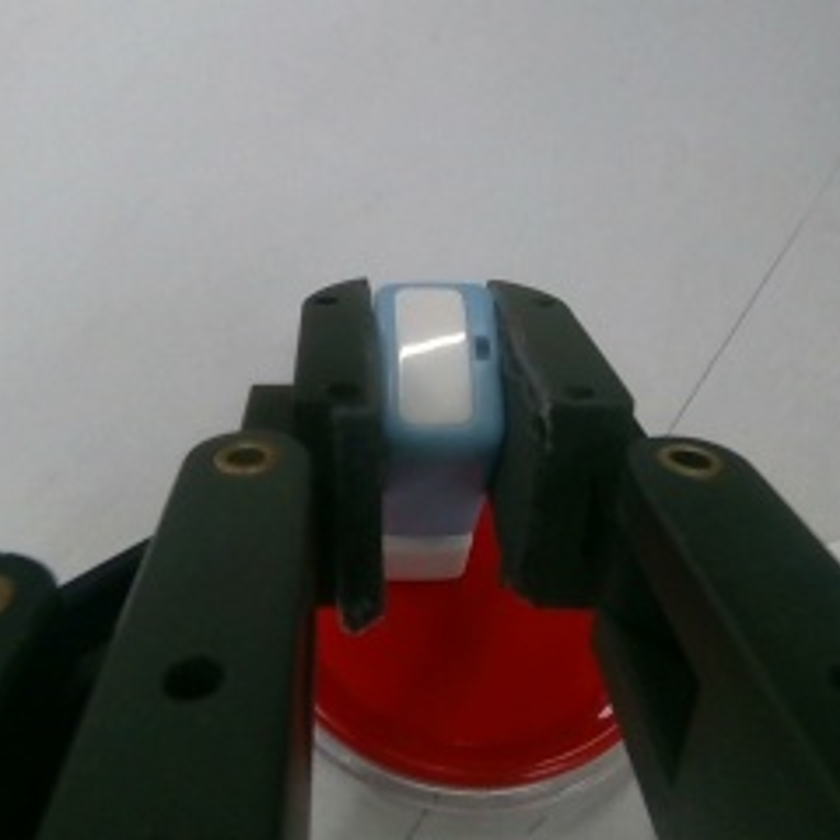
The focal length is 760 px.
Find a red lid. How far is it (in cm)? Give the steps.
Location: (463, 701)
Endpoints: (403, 581), (523, 783)
Size in the image = √((523 - 403)² + (783 - 581)²) = 235 px
True size ≈ 3.5 cm
Depth = focal length × true size / size in the image = 760 × 3.5 / 235 = 11.3 cm
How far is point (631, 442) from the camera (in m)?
0.081
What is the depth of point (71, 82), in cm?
21.0
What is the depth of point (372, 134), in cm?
19.9
